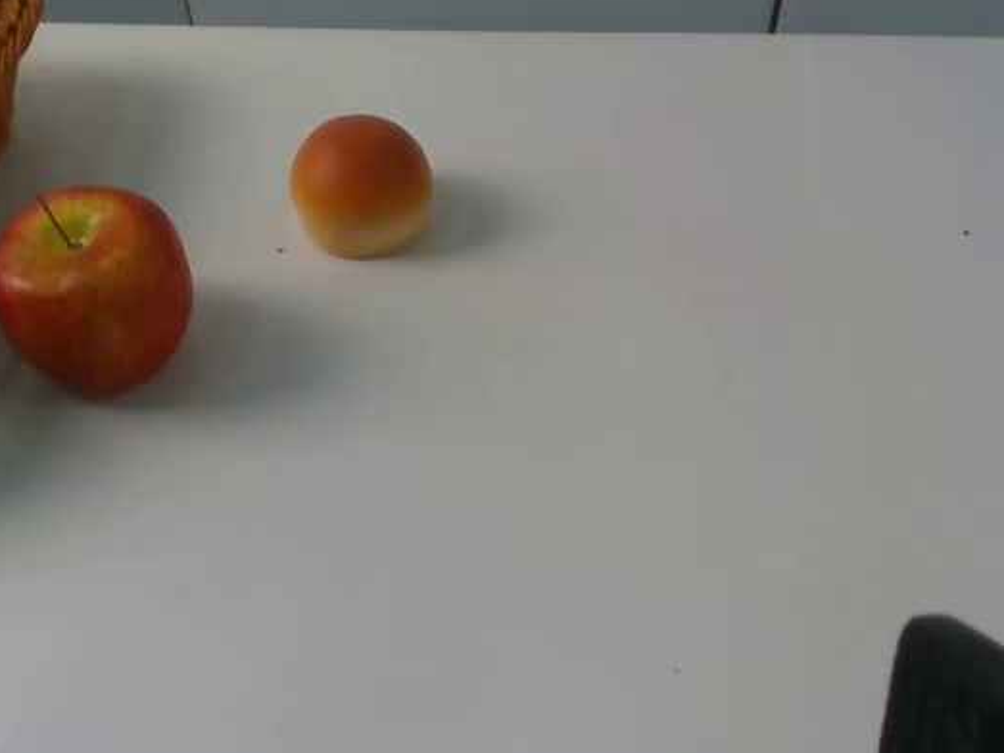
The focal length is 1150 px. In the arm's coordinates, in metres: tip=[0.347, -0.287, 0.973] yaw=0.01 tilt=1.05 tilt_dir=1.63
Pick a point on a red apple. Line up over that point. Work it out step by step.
Red apple: at (93, 289)
Spot straight below the gripper: below the image
Offset right in the image ≈ -0.134 m
Offset up in the image ≈ 0.247 m
Image right, in the arm's axes = (cos(yaw), sin(yaw)) = (cos(0.01), sin(0.01)) = (1.000, 0.010)
Image up, in the arm's axes = (-sin(yaw), cos(yaw)) = (-0.010, 1.000)
Move = offset right × image right + offset up × image up = -0.134 × (1.000, 0.010) + 0.247 × (-0.010, 1.000) = (-0.136, 0.246) m
Target = tip + move = (0.347, -0.287) + (-0.136, 0.246) = (0.211, -0.041) m
Length of the move = √((-0.136)² + 0.246²) = 0.281 m
Lined up before moving (within 0.02 m)? 0.281 ≥ 0.02, so no
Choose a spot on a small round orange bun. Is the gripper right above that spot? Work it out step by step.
Small round orange bun: at (363, 185)
Spot straight below the gripper: below the image
Offset right in the image ≈ -0.034 m
Offset up in the image ≈ 0.330 m
Image right, in the arm's axes = (cos(yaw), sin(yaw)) = (cos(0.01), sin(0.01)) = (1.000, 0.010)
Image up, in the arm's axes = (-sin(yaw), cos(yaw)) = (-0.010, 1.000)
Move = offset right × image right + offset up × image up = -0.034 × (1.000, 0.010) + 0.330 × (-0.010, 1.000) = (-0.037, 0.330) m
Target = tip + move = (0.347, -0.287) + (-0.037, 0.330) = (0.310, 0.043) m
Length of the move = √((-0.037)² + 0.330²) = 0.332 m
Lined up (within 0.02 m)? 0.332 ≥ 0.02, so no
